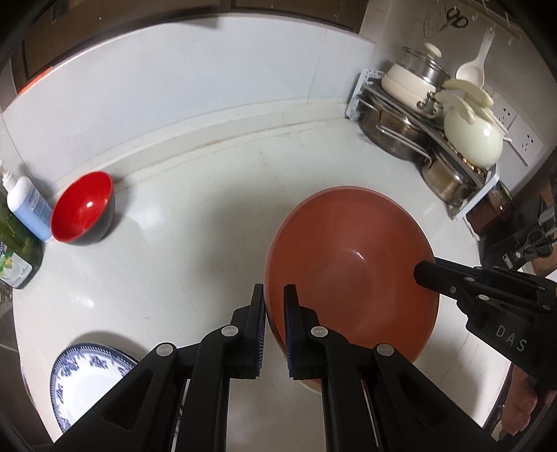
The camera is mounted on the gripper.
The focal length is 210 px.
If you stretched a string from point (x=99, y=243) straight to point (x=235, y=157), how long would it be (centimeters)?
Best guess: 27.3 cm.
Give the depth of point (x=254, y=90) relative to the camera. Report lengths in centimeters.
About 33.4 cm.
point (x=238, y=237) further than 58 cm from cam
no
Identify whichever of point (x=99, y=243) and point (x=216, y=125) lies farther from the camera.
Point (x=216, y=125) is farther.
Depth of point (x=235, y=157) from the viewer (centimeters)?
Looks like 35.9 cm.
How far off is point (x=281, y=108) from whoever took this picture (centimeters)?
The camera is 39.6 cm from point (x=281, y=108).
